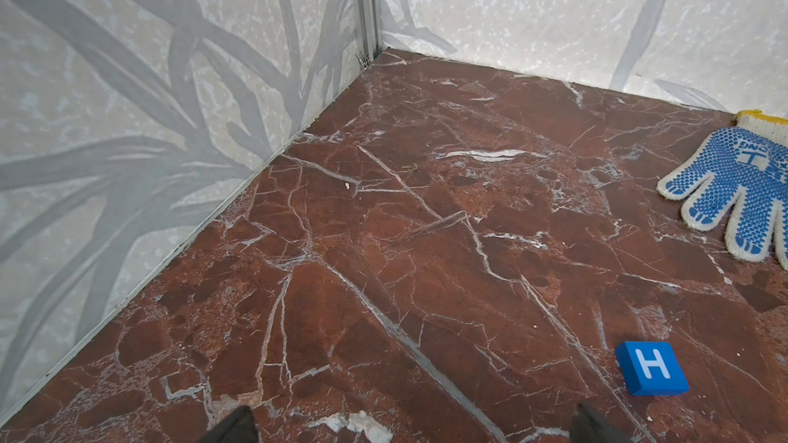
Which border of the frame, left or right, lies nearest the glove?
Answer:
Right.
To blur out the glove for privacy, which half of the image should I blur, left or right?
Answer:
Right.
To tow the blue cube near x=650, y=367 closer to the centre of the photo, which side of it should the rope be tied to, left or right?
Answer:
Left.
